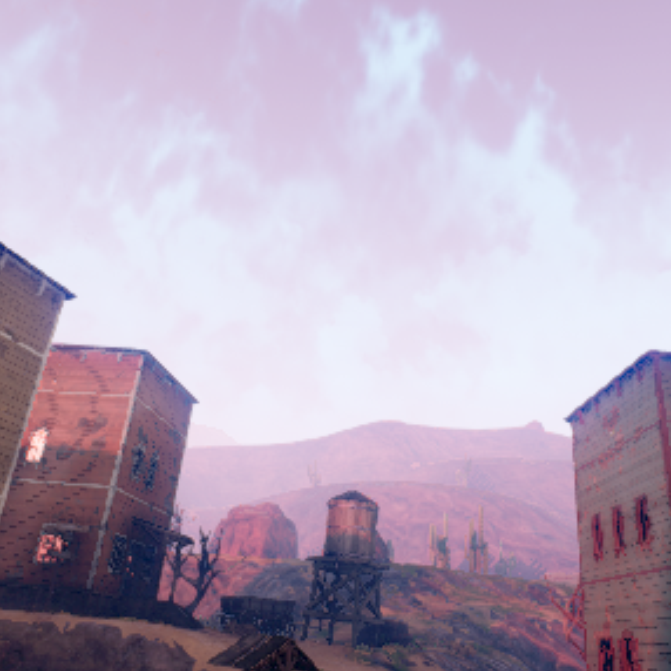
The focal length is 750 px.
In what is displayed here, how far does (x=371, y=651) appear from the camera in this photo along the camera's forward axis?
35.8 metres

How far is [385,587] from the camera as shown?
5231 centimetres

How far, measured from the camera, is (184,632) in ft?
96.8

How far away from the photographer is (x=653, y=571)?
2335cm

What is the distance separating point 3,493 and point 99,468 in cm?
1307

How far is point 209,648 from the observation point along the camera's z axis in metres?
27.0

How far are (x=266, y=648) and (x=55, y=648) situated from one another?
13.1 metres

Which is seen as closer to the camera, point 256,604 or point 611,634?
point 611,634

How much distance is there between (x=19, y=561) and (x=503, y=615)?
2963 cm

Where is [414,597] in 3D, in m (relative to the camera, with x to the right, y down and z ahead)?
(5.08, 16.04, 51.11)

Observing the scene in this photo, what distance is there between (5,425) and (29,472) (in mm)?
14408

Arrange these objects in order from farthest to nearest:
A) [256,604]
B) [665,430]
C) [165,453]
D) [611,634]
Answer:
[165,453] > [256,604] > [611,634] > [665,430]

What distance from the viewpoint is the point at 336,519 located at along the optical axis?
38.8 meters

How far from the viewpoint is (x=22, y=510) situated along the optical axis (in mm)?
34441

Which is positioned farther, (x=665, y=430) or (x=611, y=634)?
(x=611, y=634)

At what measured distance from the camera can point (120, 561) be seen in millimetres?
35818

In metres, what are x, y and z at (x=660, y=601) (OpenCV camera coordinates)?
(9.35, 7.37, 22.86)

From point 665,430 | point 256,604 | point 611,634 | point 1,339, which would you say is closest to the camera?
point 1,339

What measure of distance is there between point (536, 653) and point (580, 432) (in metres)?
21.5

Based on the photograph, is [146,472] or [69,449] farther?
[146,472]

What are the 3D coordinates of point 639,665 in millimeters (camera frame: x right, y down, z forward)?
(9084, 9508, 24069)

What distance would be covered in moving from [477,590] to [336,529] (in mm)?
20638

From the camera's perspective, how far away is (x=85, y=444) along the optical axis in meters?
35.1
